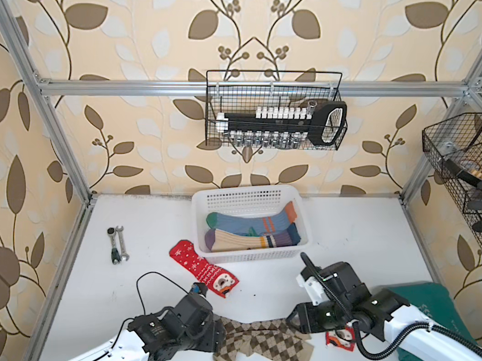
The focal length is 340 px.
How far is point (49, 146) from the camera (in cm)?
106.2
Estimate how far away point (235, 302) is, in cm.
97.8
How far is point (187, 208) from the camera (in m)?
1.073
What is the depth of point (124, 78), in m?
0.934
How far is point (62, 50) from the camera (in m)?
0.880
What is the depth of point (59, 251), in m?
1.120
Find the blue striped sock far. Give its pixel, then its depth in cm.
(287, 215), 110.0 cm
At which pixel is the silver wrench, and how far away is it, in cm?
(119, 230), 113.0 cm
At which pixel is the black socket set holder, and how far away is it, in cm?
(325, 121), 85.1 cm
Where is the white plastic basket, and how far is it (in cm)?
(230, 224), 112.5 cm
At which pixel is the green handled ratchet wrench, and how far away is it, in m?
(116, 258), 1.045 m
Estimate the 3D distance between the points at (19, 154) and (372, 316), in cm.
91.6
